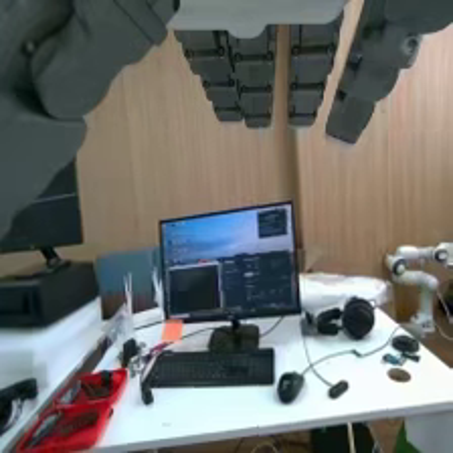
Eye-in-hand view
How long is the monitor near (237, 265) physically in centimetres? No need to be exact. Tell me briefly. close to 53cm
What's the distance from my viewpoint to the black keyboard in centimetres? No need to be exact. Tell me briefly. About 92cm from the camera.
